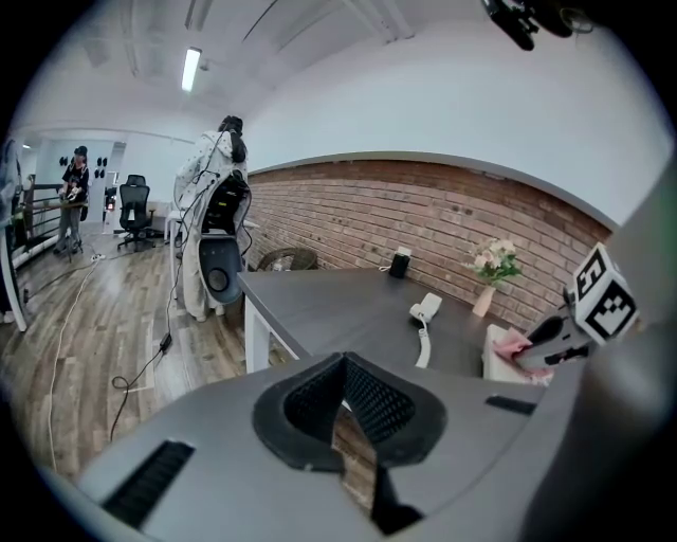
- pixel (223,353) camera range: 83.2 centimeters
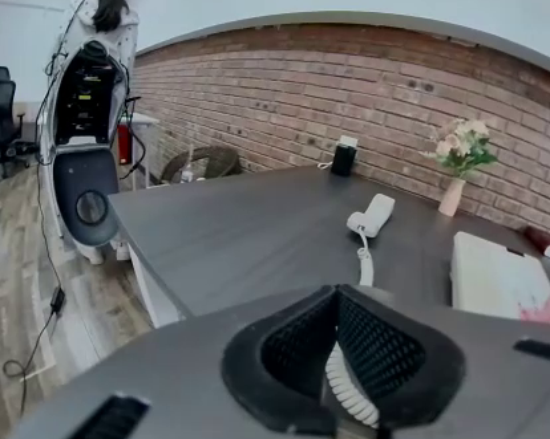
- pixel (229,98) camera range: 116.7 centimeters
